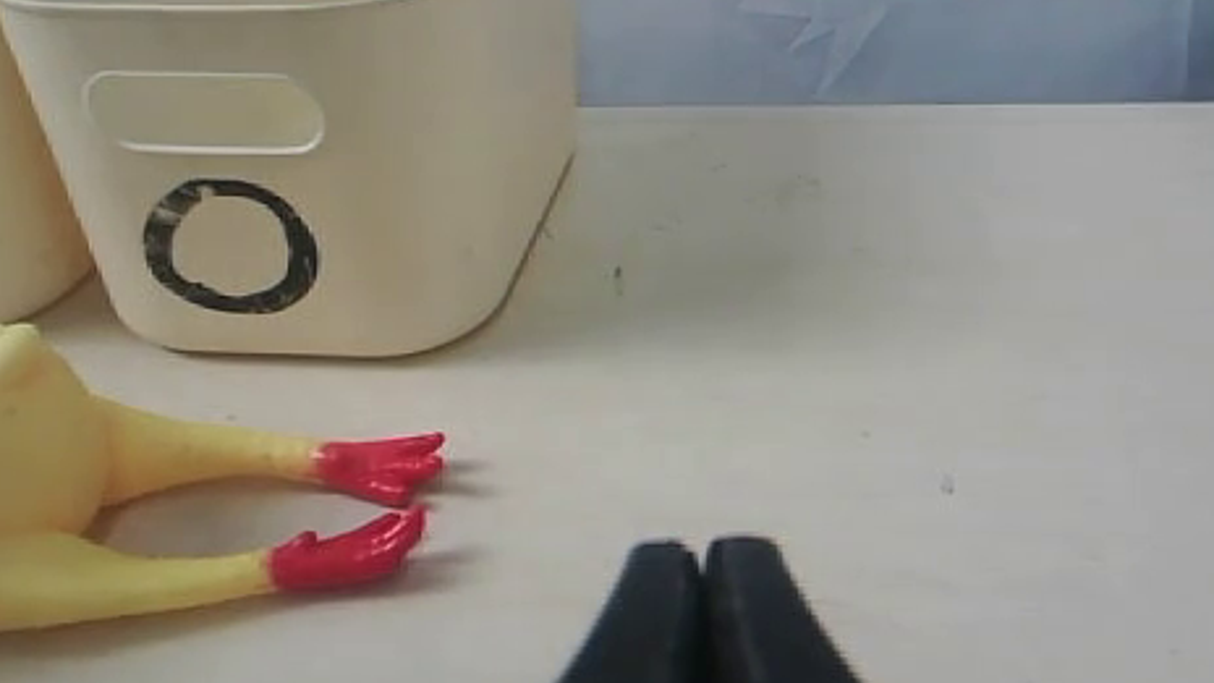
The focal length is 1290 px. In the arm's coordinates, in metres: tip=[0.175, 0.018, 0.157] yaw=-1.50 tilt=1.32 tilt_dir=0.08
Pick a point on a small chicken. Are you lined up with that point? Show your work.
Small chicken: at (1, 459)
Where the gripper would land if lowered vertically: below the image
Gap right in the image ≈ -0.198 m
Gap up in the image ≈ 0.191 m
Image right, in the arm's axes = (cos(yaw), sin(yaw)) = (cos(-1.50), sin(-1.50)) = (0.071, -0.997)
Image up, in the arm's axes = (-sin(yaw), cos(yaw)) = (0.997, 0.071)
Move = gap right · image right + gap up · image up = -0.198 · (0.071, -0.997) + 0.191 · (0.997, 0.071) = (0.176, 0.211) m
Goal = tip + move = (0.175, 0.018) + (0.176, 0.211) = (0.351, 0.229) m
Length of the move = √(0.176² + 0.211²) = 0.275 m
Lined up (within 0.02 m)? 0.275 ≥ 0.02, so no
